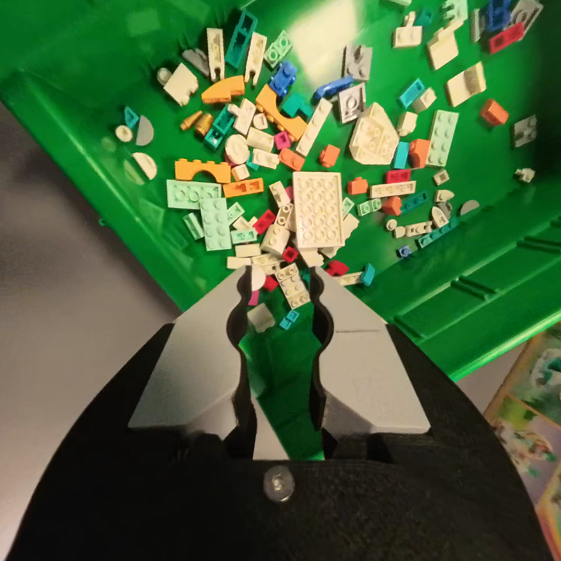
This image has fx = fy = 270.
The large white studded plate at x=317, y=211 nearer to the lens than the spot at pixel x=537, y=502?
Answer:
yes
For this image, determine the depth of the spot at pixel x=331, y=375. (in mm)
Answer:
It's roughly 74mm from the lens.
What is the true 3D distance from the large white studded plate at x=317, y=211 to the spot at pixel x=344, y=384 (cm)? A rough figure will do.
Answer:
About 13cm.
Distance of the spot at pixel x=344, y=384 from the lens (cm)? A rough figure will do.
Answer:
I'd estimate 7cm.
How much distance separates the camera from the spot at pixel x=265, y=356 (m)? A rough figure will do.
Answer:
Roughly 0.20m.
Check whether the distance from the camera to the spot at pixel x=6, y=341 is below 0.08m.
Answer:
no
